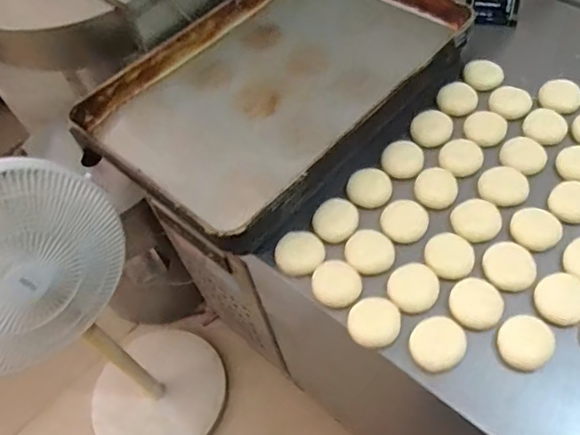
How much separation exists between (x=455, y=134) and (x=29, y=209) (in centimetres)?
65.4

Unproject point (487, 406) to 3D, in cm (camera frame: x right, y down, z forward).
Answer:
(23.0, 21.9, 62.3)

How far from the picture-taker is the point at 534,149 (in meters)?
0.80

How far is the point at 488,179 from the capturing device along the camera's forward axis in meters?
0.79

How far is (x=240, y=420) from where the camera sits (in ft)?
4.74

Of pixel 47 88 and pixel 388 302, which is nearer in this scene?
pixel 388 302

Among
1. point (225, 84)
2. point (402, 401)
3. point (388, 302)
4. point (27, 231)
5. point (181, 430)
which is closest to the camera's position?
point (388, 302)

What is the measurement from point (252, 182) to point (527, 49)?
622 mm

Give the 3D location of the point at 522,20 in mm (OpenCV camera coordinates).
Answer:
(468, -396, 1069)

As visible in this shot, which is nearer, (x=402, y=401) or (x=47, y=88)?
(x=402, y=401)

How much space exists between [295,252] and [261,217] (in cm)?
7.7

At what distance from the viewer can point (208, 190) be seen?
31.93 inches

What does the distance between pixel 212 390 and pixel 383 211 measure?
0.90 metres

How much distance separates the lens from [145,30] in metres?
0.98

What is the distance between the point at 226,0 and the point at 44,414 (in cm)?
123.5

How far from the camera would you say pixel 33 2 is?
4.096ft

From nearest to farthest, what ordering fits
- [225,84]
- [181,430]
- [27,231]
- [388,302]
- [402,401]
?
[388,302] → [27,231] → [225,84] → [402,401] → [181,430]

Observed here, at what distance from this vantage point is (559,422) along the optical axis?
60.0cm

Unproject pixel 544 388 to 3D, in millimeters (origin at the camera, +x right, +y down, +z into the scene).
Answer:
(298, 200, 623)

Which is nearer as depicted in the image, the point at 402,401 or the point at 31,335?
the point at 31,335

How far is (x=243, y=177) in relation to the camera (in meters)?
0.81

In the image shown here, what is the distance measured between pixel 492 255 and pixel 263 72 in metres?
0.52

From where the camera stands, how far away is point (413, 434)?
1175 millimetres
